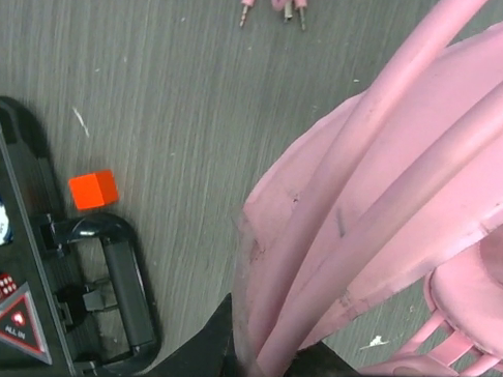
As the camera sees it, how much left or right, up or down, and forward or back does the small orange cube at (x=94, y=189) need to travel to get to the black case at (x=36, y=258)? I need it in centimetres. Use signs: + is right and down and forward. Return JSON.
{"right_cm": -4, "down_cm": 5, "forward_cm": -1}
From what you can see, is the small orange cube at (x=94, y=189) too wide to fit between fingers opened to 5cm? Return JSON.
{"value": false}
